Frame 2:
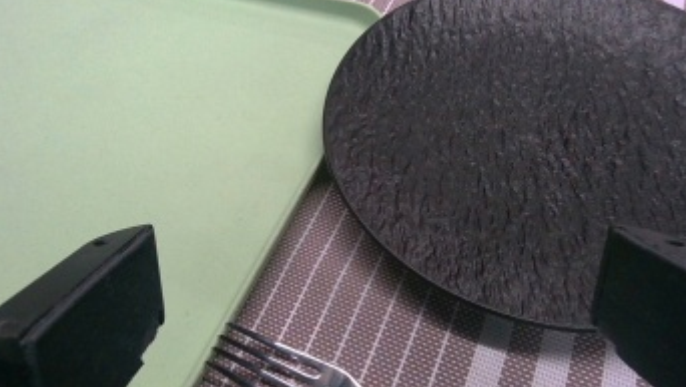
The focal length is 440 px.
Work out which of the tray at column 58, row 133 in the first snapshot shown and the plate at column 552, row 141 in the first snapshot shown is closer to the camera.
The plate.
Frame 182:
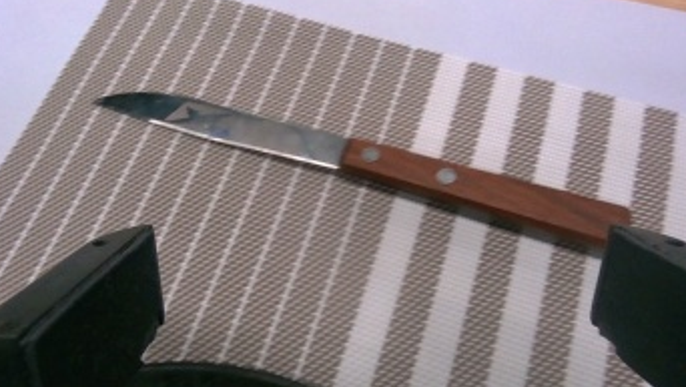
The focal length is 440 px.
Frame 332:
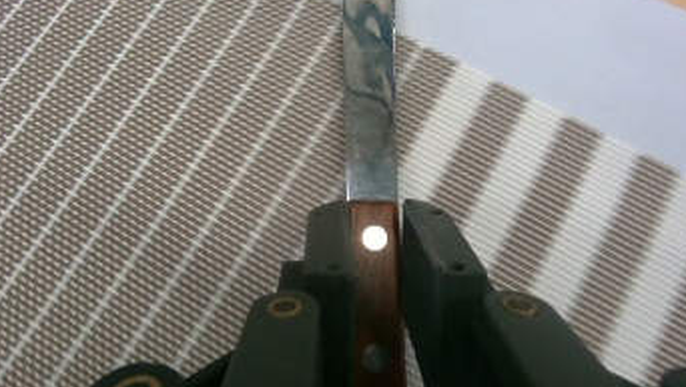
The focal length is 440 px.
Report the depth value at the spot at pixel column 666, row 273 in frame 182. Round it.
3 inches.
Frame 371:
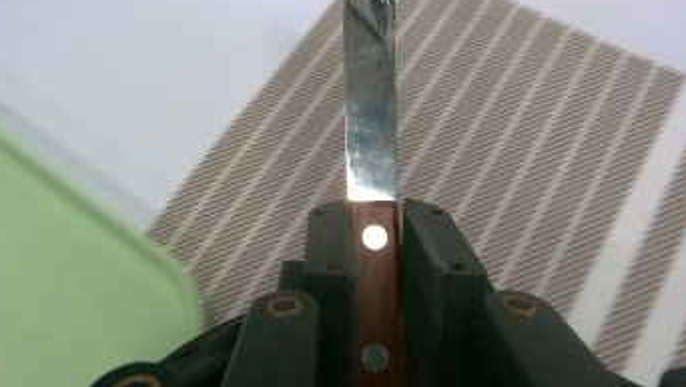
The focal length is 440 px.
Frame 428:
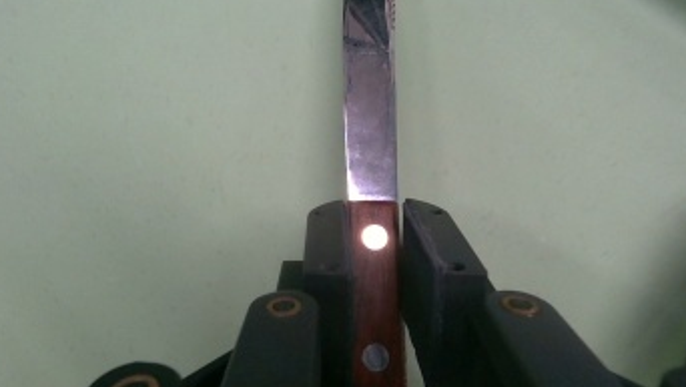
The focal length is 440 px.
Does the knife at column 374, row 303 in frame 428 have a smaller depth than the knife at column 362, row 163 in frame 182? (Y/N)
Y.
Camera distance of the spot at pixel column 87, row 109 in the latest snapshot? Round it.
6 inches.
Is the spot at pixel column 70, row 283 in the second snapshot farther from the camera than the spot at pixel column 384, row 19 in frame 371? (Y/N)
N.
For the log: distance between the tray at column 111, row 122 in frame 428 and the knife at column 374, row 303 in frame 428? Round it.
4 inches.
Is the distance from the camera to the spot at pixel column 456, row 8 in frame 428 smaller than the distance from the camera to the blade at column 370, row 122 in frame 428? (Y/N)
N.
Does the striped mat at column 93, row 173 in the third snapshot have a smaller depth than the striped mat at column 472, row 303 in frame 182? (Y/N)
Y.
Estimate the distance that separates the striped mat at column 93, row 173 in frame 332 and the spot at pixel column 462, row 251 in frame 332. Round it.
4 inches.
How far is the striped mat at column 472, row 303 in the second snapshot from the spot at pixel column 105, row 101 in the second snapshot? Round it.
6 inches.
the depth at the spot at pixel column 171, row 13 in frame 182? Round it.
8 inches.
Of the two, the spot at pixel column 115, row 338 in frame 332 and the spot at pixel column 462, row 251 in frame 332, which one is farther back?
The spot at pixel column 115, row 338 in frame 332.
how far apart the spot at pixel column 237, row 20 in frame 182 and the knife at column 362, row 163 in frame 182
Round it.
4 inches.
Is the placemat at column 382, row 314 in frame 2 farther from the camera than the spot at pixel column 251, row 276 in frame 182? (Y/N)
Y.
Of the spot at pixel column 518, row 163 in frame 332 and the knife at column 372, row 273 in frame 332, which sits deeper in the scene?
The spot at pixel column 518, row 163 in frame 332.
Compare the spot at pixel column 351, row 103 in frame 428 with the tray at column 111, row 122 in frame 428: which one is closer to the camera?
The spot at pixel column 351, row 103 in frame 428.
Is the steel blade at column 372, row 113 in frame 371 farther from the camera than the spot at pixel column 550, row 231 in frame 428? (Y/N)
N.
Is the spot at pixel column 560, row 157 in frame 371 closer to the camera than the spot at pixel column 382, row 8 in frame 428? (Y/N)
N.
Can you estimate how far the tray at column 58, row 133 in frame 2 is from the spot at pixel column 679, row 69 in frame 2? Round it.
14 inches.
